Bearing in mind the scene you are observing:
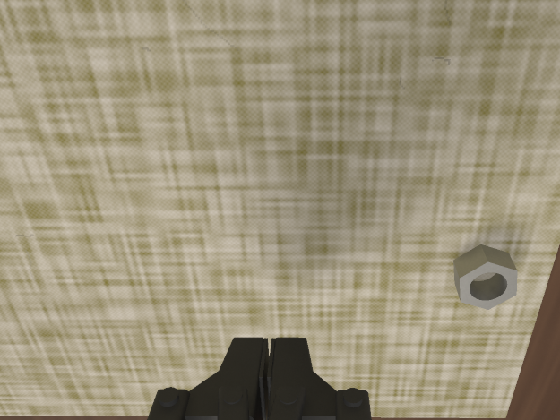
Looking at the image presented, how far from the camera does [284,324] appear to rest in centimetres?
17.0

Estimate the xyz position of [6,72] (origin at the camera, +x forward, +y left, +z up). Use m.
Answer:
(0.129, 0.066, 0.033)

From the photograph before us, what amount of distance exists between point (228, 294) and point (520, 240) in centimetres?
8.9

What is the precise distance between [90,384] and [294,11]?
151 mm

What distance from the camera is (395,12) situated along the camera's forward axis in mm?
114

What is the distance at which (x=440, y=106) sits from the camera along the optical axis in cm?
12.5

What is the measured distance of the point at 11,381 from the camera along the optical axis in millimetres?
195

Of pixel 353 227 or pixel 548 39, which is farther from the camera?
pixel 353 227

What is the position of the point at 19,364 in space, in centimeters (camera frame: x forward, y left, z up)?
(19.0, 9.2, -5.5)

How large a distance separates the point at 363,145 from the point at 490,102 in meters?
0.03

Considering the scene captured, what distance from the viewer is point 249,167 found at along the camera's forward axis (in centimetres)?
13.9

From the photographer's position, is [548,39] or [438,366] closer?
[548,39]

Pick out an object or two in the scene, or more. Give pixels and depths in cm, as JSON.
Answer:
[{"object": "nut", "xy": [489, 287], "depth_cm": 15.1}]

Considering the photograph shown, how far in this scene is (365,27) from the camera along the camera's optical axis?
0.12 m

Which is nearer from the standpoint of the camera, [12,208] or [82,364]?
[12,208]

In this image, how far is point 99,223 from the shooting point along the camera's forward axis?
0.15m

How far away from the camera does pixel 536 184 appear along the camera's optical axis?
135 millimetres

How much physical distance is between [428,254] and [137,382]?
0.12 meters
